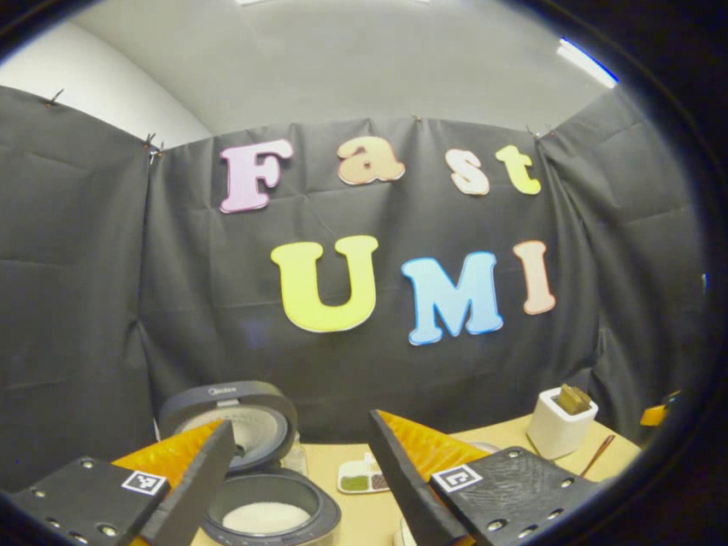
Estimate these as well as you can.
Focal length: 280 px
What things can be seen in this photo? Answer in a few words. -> Colourful letters, black curtain, table, open rice cooker, white container, small condiment tray, gripper jaws
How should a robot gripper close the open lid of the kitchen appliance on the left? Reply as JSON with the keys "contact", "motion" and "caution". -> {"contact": "the outer edge of the raised lid", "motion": "swing the lid forward and down on its hinge, then press gently until it shuts", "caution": "keep the gripper jaws clear of the gap between lid and base"}
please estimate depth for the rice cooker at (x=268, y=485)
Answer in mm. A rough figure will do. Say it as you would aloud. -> three hundred eighteen millimetres
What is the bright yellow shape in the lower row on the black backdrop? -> It is a large letter U.
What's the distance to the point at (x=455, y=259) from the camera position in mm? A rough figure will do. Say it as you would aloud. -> nine hundred thirty-eight millimetres
